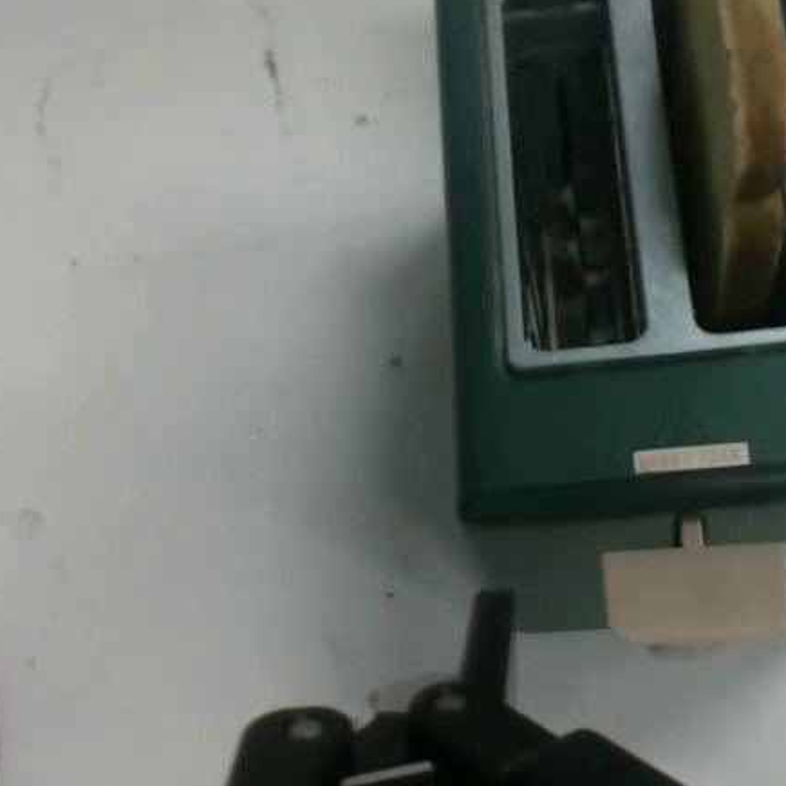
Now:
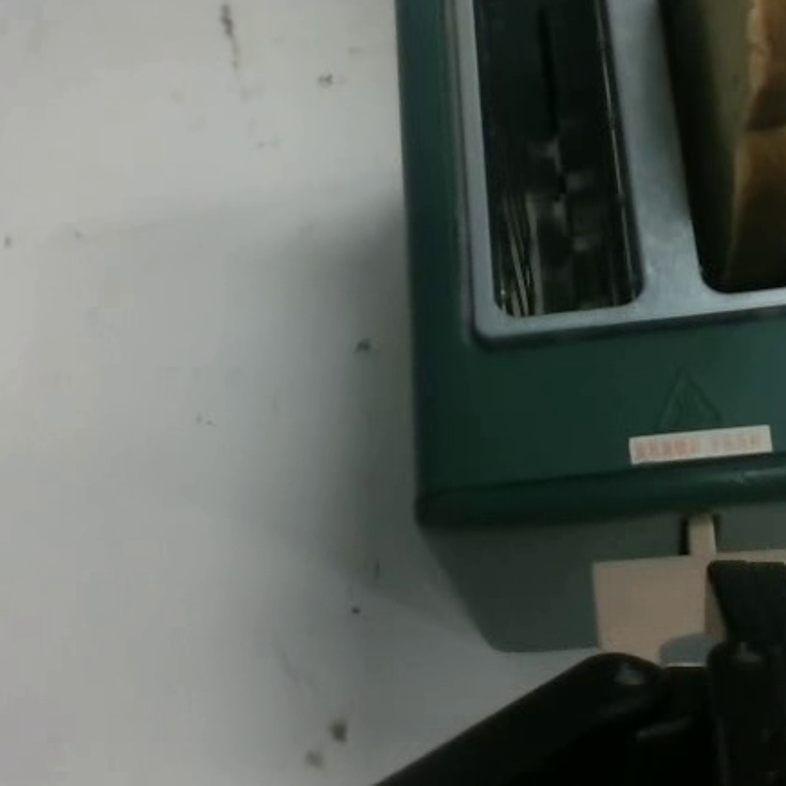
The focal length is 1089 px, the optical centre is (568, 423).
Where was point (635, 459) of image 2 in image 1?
[638, 469]
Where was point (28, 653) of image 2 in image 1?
[100, 629]
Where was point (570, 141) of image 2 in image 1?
[582, 188]
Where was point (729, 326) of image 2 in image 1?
[716, 360]
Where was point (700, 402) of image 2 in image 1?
[692, 423]
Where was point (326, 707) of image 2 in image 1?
[364, 679]
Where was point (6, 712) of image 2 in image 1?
[81, 682]
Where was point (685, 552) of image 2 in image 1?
[679, 545]
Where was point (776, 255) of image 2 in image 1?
[756, 299]
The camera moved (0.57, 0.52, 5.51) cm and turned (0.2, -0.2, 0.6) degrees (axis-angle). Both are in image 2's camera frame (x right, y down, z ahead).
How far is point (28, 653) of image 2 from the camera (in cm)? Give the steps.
Match in image 1: (100, 629)
Lens distortion: small
Without the rotation = (100, 629) rotated by (-0.2, 0.2, -0.6) degrees = (106, 637)
Disparity in x = 106 - 28 = 78 px
Pixels from centre = 106 - 568 = -462 px
Depth = (focal length * move right - pixels from centre * move ahead) / disparity = (1089 * 0.57 - (-462) * 5.51) / 78 = (620.73 - (-2545.62)) / 78 = 3166.35 / 78 = 40.6 cm
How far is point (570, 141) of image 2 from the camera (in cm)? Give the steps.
Match in image 1: (582, 188)
Lens distortion: small
Without the rotation = (582, 188) rotated by (-0.2, 0.2, -0.6) degrees = (583, 192)
Disparity in y = 192 - 141 = 51 px
Pixels from centre = 192 - 423 = -231 px
Depth = (focal length * move down - pixels from centre * move ahead) / disparity = (1089 * 0.52 - (-231) * 5.51) / 51 = (566.28 - (-1272.81)) / 51 = 1839.09 / 51 = 36.1 cm
